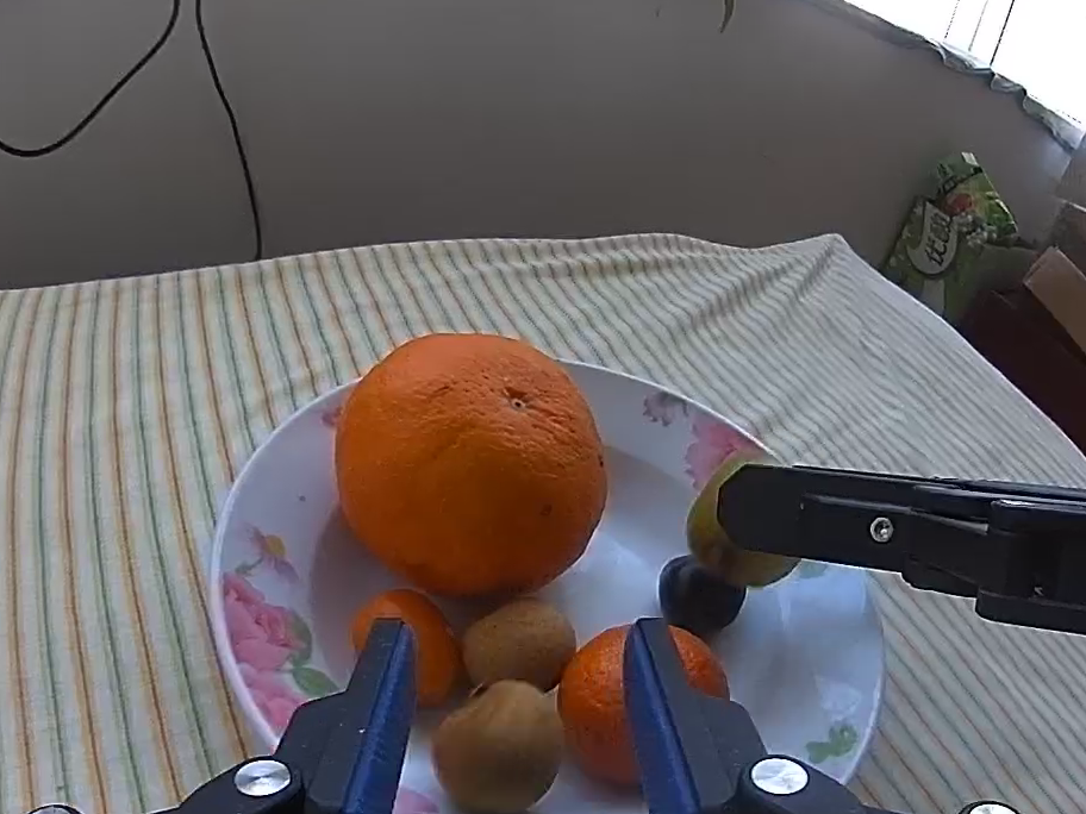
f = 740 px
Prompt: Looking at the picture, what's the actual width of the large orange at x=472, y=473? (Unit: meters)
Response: 0.067 meters

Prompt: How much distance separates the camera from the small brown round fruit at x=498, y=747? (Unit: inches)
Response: 5.4 inches

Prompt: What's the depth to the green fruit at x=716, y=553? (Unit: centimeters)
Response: 17.4 centimeters

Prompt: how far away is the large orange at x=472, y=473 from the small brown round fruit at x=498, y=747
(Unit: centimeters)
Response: 6.1 centimeters

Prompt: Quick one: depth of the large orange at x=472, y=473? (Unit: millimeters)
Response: 164 millimeters

